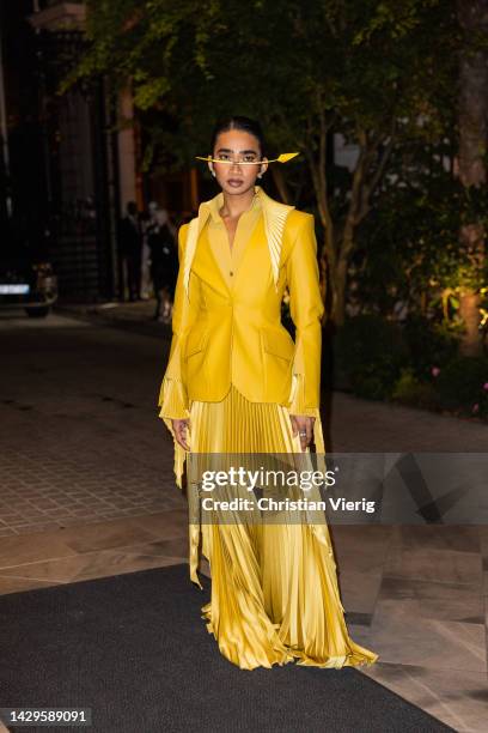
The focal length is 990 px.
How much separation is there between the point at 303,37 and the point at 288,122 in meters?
1.05

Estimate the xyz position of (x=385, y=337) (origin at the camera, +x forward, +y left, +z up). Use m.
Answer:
(10.41, -1.49, 0.31)

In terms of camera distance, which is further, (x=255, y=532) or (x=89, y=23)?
(x=89, y=23)

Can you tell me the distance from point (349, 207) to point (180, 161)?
7.04 ft

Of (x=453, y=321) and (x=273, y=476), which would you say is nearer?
(x=273, y=476)

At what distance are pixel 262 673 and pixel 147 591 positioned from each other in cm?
112

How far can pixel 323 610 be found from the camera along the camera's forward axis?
3951mm

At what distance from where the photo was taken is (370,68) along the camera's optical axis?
31.8 ft

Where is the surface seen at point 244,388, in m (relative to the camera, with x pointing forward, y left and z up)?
(3.92, 0.00, -0.09)

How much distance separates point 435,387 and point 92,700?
593 cm

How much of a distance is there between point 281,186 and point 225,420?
8.25 metres

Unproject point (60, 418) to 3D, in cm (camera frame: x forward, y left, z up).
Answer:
(941, 175, -50)

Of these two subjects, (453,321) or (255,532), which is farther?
(453,321)

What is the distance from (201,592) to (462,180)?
626 centimetres

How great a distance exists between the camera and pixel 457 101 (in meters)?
10.4

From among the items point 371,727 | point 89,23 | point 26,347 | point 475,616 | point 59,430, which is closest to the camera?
point 371,727

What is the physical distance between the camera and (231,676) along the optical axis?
4.00 meters

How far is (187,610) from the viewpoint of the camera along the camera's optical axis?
473 cm

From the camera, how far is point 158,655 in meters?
4.23

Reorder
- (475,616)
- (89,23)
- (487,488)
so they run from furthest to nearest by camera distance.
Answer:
(89,23) > (487,488) > (475,616)

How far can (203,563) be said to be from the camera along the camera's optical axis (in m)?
5.33

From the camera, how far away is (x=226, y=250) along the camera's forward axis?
3891mm

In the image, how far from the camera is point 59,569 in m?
5.34
